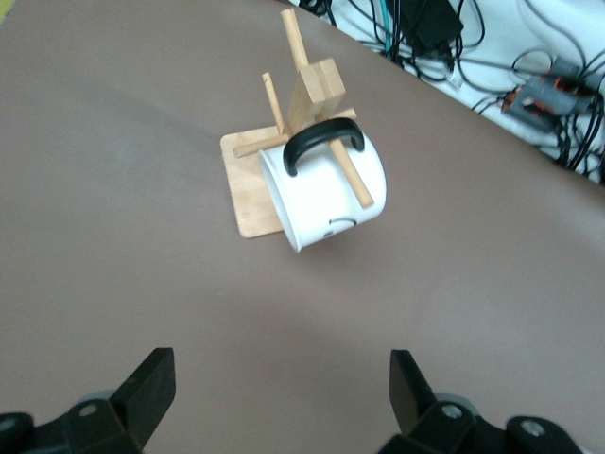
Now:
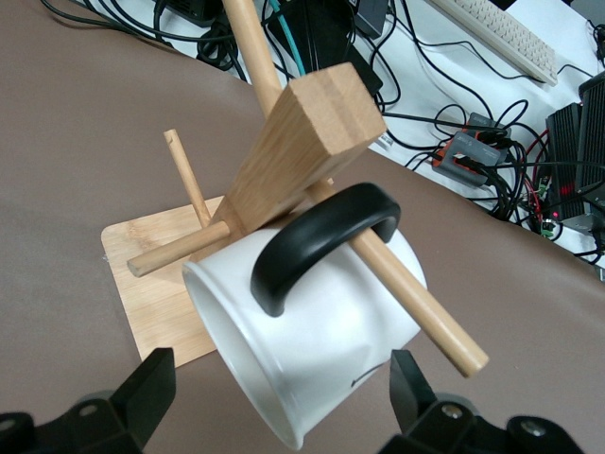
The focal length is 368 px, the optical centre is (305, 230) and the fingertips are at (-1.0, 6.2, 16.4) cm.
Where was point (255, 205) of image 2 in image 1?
[296, 124]
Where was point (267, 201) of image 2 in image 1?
[299, 122]
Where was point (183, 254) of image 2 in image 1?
[261, 149]
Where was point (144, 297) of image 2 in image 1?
[243, 186]
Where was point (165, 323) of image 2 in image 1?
[255, 206]
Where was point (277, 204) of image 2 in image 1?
[302, 124]
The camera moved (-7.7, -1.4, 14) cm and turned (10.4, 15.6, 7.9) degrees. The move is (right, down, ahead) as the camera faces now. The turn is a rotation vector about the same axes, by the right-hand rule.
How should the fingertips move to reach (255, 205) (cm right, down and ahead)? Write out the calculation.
Match in image 1: (296, 124)
Lens distortion: small
With the camera's turn undone = (296, 124) rotated by (-10.4, -15.6, -7.9) degrees = (184, 200)
Shift in x = 184 - 255 = -71 px
Pixels from centre = 184 - 305 = -121 px
Depth = (focal length * move right - pixels from centre * move ahead) / shift = (368 * (-7.7) - (-121) * 14) / (-71) = (-2833.6 - (-1694)) / (-71) = -1139.6 / (-71) = 16.1 cm
Right of the camera = (x - centre x) * depth / focal length = (255 - 305) * 16.1 / 368 = -2.2 cm
Down from the camera = (y - centre y) * depth / focal length = (205 - 230) * 16.1 / 368 = -1.1 cm
From the fingertips = (right, down, depth) - fingertips = (-2.2, -1.1, 16.1) - (-1.0, 6.2, 16.4) = (-1.2, -7.3, -0.3) cm
Is that point where the fingertips would close? no
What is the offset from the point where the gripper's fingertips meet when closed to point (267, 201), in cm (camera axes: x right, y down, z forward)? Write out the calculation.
Match in image 1: (299, 122)
Lens distortion: small
With the camera's turn undone = (299, 122) rotated by (-10.4, -15.6, -7.9) degrees = (187, 197)
Shift in x = 187 - 267 = -80 px
Pixels from centre = 187 - 305 = -118 px
Depth = (focal length * move right - pixels from centre * move ahead) / shift = (368 * (-7.7) - (-118) * 14) / (-80) = (-2833.6 - (-1652)) / (-80) = -1181.6 / (-80) = 14.8 cm
Right of the camera = (x - centre x) * depth / focal length = (267 - 305) * 14.8 / 368 = -1.5 cm
Down from the camera = (y - centre y) * depth / focal length = (201 - 230) * 14.8 / 368 = -1.2 cm
From the fingertips = (right, down, depth) - fingertips = (-1.5, -1.2, 14.8) - (-1.0, 6.2, 16.4) = (-0.5, -7.4, -1.6) cm
Is that point where the fingertips would close? no
